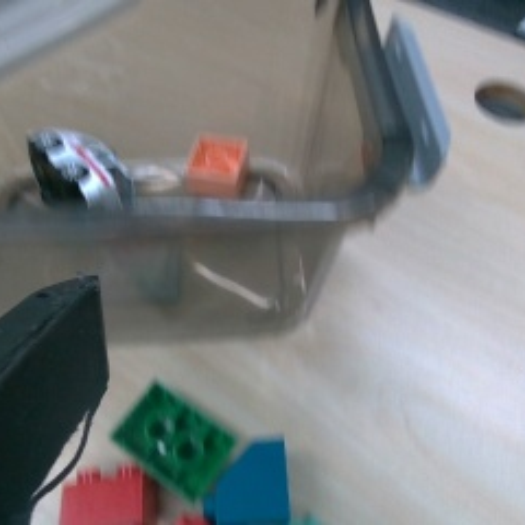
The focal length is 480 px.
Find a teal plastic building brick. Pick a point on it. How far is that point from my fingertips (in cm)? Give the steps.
Where the fingertips would meet: at (313, 298), depth ≈ 11.2 cm
Teal plastic building brick: at (180, 445), depth ≈ 20.6 cm
Ahead = object depth - fingertip depth = 20.6 - 11.2 = 9.4 cm
Right of the fingertips ≈ -5.0 cm
Down from the fingertips ≈ 7.1 cm
Straight-line distance = sqrt(ahead^2 + right^2 + down^2) = sqrt(9.4^2 + (-5.0)^2 + 7.1^2) = 12.8 cm
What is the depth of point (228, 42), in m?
0.253
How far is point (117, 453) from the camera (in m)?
0.223
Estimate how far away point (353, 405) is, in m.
0.237
